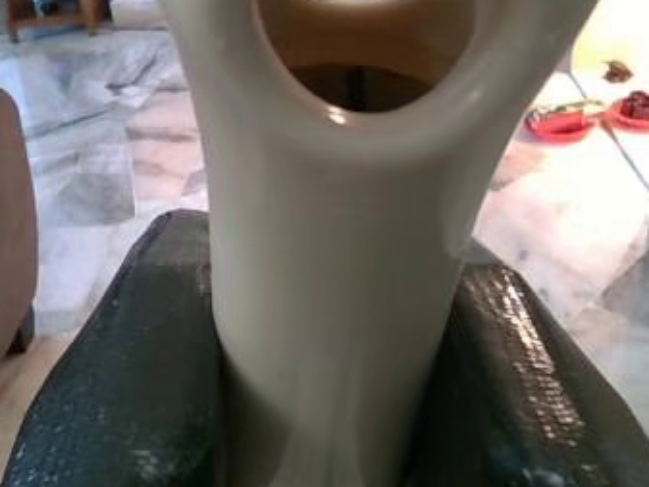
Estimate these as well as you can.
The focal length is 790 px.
Input: Pixel (384,27) — depth? A rough figure will do.
Output: 7 cm
Input: distance between pixel (384,27) and pixel (314,418)? A rough figure will do.
Output: 3 cm
Input: please estimate depth for pixel (363,372)
A rough figure will do.
Output: 7 cm
Input: Estimate the distance between the camera and pixel (233,330). A rough figure will do.
Output: 7 cm
Input: Pixel (314,418) is how far from the camera? A rough figure will do.
Output: 7 cm
Input: What is the distance between the camera and pixel (284,370)? A rough figure will do.
Output: 7 cm
Input: Range to pixel (318,457)? A rough figure will do.
Output: 7 cm
